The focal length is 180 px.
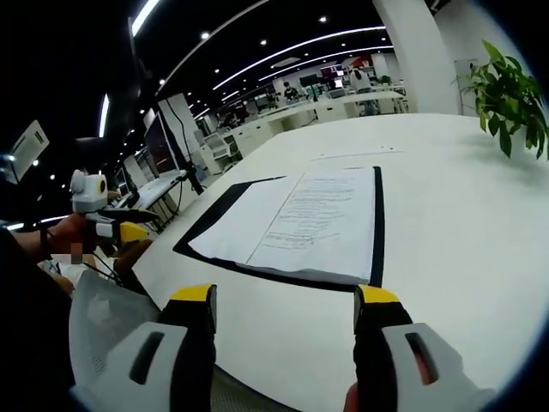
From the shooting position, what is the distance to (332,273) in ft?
0.68

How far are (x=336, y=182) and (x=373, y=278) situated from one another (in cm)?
24.3

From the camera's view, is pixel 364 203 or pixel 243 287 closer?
pixel 243 287

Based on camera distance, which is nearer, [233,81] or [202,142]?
[202,142]

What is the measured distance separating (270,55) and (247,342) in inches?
229.06

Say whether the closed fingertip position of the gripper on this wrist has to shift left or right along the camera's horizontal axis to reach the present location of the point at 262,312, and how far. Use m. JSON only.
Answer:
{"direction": "left", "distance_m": 0.028}

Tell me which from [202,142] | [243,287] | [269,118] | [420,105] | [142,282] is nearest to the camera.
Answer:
[243,287]

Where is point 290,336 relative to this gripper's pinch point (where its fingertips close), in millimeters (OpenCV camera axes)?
(6, 81, 45)

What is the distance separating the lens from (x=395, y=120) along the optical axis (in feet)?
2.24

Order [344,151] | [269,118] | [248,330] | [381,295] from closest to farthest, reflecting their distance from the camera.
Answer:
[381,295] → [248,330] → [344,151] → [269,118]

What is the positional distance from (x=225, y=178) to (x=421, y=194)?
0.71 metres

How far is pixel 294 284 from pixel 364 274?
0.09m

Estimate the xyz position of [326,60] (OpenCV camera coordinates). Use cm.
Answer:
(164.4, -543.3, 477.6)

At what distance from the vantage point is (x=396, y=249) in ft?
0.68

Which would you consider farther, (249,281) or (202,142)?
(202,142)

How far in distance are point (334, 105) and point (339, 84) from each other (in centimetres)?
262.8

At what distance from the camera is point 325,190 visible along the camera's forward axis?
374mm

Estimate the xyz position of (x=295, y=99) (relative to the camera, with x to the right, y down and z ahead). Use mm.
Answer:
(457, -3491, 4991)

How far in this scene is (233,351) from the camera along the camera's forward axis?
16.9 centimetres

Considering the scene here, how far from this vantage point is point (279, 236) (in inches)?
12.10

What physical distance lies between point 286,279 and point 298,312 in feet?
0.18

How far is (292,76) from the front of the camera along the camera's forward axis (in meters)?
5.05

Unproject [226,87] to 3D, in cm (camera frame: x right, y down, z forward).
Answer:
(-175.5, -398.3, 471.0)

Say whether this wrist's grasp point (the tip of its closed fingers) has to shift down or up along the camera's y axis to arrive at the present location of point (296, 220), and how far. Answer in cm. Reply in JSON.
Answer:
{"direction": "up", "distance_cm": 4.4}

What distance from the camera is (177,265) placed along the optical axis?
1.174 ft

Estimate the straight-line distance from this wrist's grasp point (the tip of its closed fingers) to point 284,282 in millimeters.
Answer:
119

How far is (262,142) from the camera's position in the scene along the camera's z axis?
2.70 m
